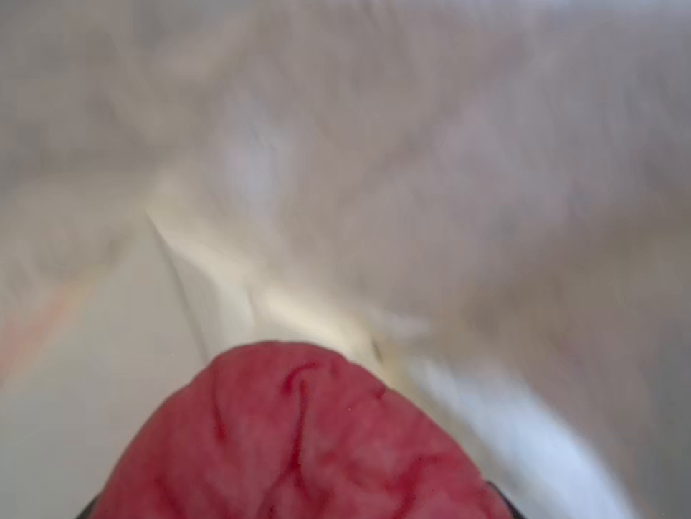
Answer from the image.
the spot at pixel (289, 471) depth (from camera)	67mm
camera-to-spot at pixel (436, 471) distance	68mm
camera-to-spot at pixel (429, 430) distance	74mm
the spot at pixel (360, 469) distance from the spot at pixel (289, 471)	10mm
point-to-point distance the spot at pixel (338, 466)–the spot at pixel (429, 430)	16mm
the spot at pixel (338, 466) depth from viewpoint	66mm
